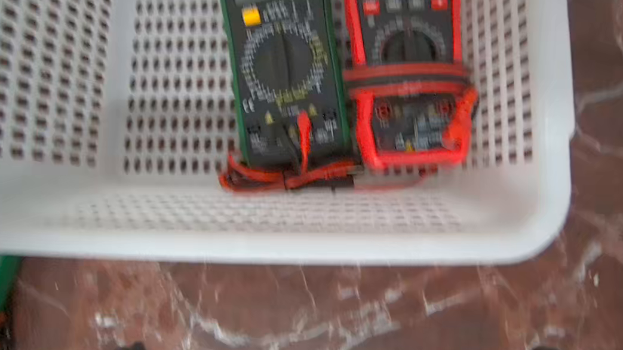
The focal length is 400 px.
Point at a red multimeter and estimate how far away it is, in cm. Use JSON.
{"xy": [408, 80], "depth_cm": 25.8}
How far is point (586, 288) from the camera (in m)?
0.304
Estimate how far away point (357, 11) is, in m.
0.281
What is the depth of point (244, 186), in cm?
29.6
